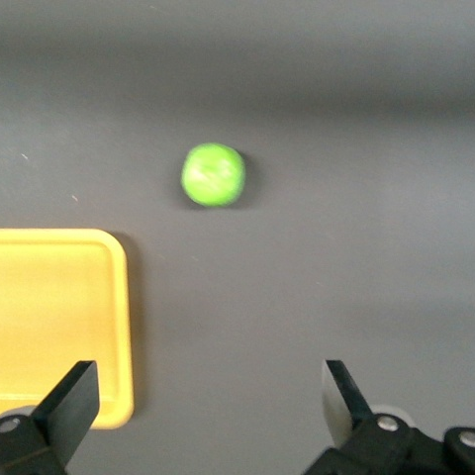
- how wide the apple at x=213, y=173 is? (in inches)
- 2.9 in
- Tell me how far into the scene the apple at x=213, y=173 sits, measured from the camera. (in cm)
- 41.5 cm
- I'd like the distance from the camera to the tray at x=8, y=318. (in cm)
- 51.4 cm
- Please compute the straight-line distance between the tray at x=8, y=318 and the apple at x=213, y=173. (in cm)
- 34.7 cm
